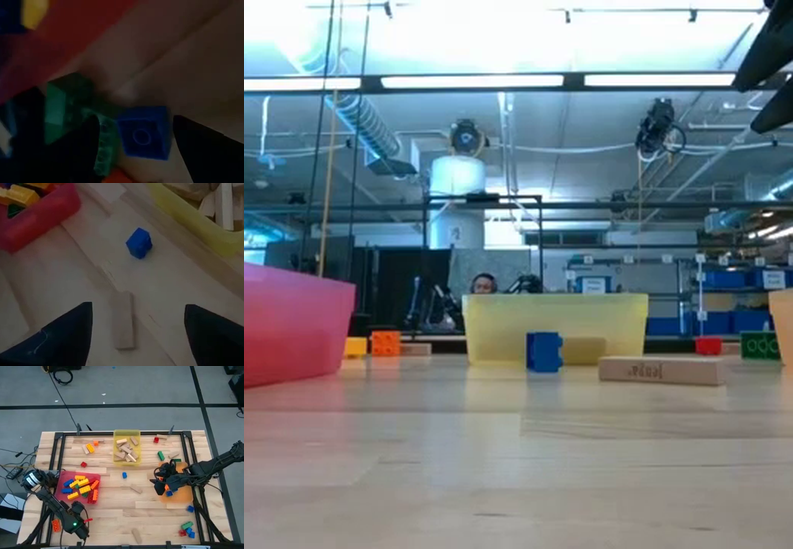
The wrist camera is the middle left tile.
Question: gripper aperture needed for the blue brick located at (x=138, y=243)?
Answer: approximately 37 millimeters

